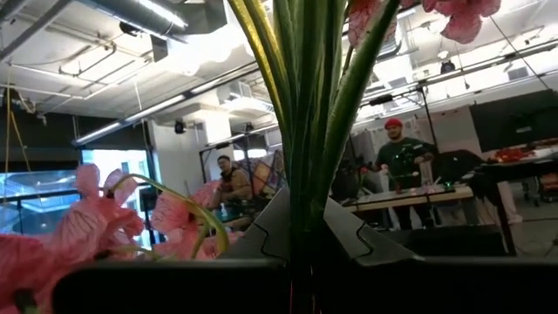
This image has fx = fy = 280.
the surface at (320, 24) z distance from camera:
0.08 m
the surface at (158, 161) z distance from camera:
4.89 m
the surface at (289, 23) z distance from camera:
0.08 m
